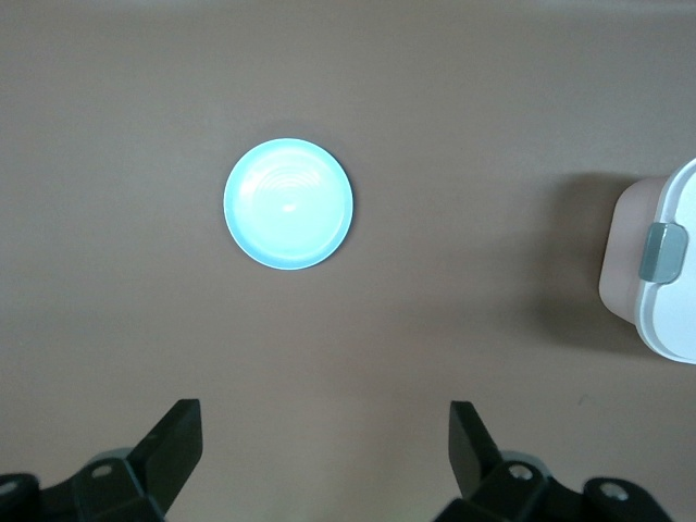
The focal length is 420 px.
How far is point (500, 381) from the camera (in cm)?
63.9
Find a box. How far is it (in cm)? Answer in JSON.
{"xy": [676, 315], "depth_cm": 46.8}
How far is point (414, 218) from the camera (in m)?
0.610
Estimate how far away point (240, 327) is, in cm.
64.4
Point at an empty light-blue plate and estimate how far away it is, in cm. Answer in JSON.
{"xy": [289, 204], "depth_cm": 60.5}
